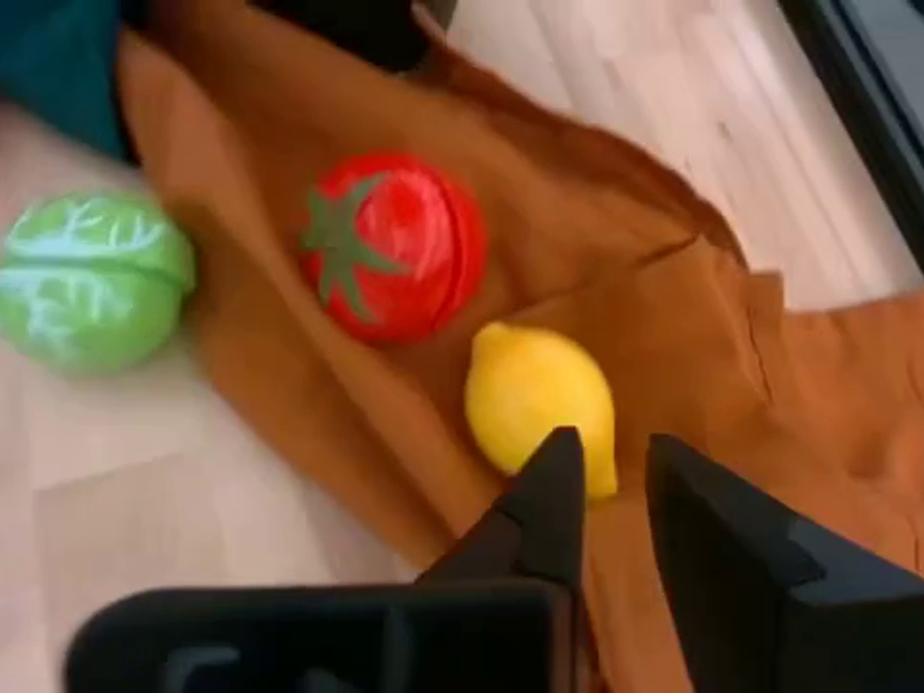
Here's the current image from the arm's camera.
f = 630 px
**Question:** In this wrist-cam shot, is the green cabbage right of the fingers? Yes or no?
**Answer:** No

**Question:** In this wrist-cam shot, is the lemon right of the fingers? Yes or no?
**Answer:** No

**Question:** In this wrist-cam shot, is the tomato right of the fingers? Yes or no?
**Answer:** No

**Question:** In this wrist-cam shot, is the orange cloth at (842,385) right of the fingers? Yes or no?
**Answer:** Yes

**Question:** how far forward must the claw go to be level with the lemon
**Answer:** 6.7 centimeters

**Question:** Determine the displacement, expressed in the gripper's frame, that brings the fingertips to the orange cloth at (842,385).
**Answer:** Right by 10.2 centimeters, down by 4.2 centimeters and forward by 12.5 centimeters

